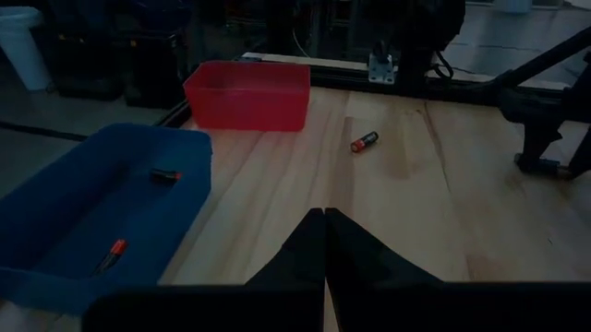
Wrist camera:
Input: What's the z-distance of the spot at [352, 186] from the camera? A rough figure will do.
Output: approx. 36 centimetres
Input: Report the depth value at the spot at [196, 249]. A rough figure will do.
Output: approx. 28 centimetres
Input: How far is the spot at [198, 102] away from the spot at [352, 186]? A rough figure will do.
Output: approx. 25 centimetres
